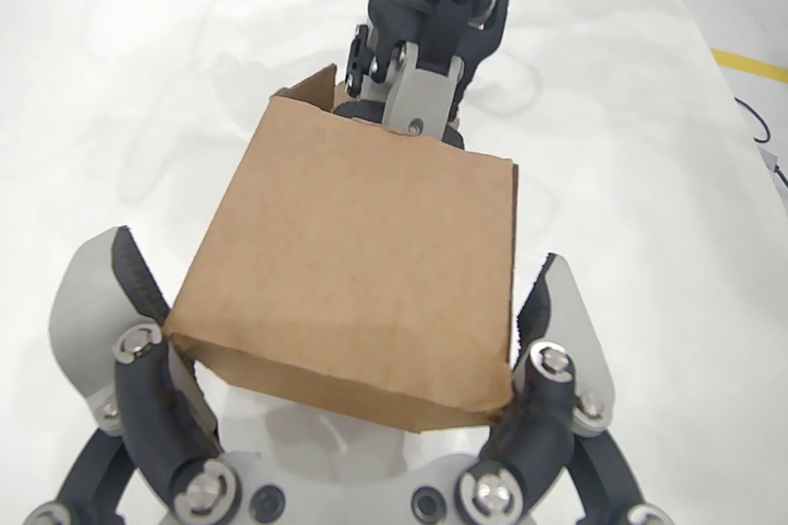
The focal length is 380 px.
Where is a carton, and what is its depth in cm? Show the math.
Location: (360, 267)
Edge pixels: (223, 196), (509, 334)
Size in the image = √((509 − 223)² + (334 − 196)²) = 318 px
Actual size ≈ 8.0 cm
Depth = focal length × actual size ÷ size in the image = 380 × 8.0 ÷ 318 = 9.6 cm
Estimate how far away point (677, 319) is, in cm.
19.0
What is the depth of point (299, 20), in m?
0.265
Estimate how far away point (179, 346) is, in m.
0.089
